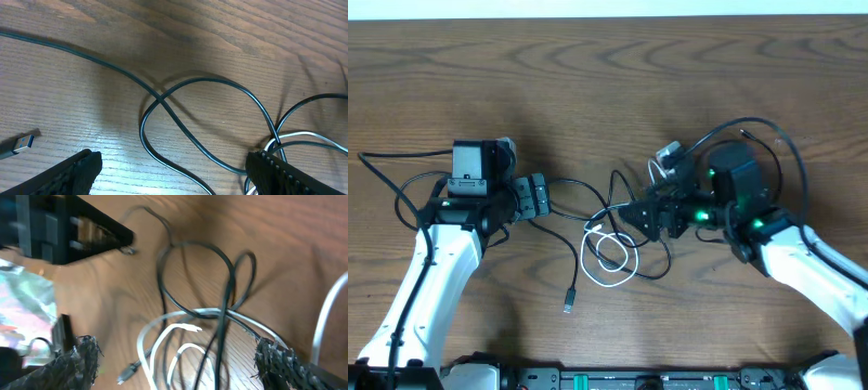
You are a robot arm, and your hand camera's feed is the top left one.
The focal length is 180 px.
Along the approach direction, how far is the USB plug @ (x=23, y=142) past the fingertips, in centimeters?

5 centimeters

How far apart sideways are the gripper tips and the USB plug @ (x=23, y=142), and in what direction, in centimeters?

left: 14 centimeters

